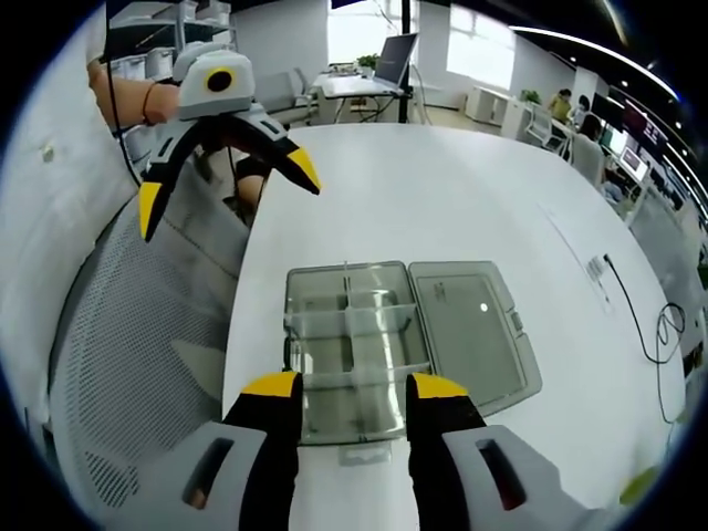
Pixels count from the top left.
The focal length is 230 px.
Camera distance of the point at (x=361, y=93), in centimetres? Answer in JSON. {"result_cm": 60.8}
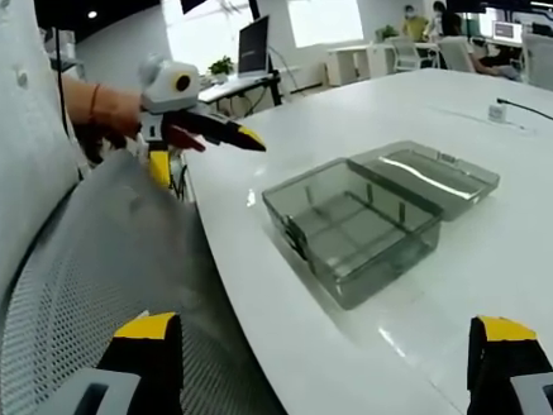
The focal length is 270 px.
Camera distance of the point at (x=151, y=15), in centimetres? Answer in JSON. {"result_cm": 363.3}
